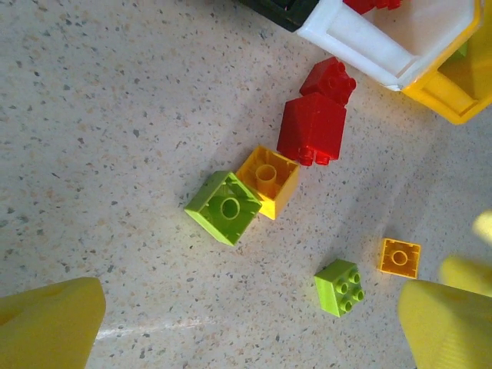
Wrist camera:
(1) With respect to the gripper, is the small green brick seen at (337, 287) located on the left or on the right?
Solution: right
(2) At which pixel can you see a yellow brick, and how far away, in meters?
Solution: (267, 180), 0.195 meters
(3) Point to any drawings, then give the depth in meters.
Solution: no drawings visible
